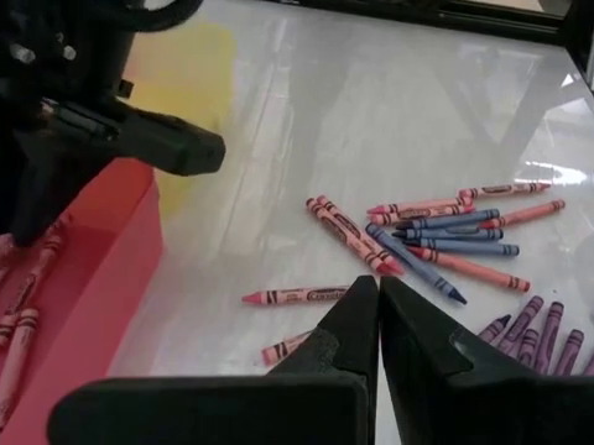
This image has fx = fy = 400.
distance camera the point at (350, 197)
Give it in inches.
13.5
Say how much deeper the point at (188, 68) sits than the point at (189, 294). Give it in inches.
5.4
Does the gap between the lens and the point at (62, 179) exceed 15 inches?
No
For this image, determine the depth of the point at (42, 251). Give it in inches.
11.2
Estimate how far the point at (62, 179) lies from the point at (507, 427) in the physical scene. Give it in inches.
9.1
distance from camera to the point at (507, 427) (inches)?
1.5
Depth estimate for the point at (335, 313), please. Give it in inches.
3.2
